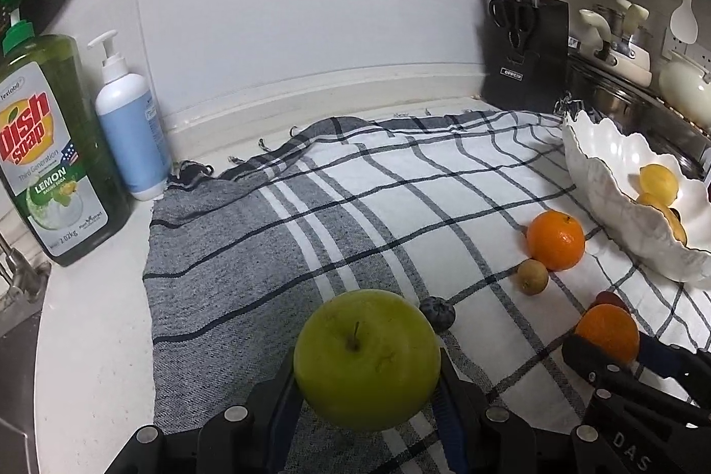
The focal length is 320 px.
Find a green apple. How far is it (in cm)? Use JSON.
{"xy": [368, 353], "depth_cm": 8.6}
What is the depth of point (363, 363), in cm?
8.4
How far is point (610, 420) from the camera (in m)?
0.082
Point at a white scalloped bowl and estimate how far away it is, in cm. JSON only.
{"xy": [592, 162], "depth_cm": 20.4}
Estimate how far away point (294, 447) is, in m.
0.134
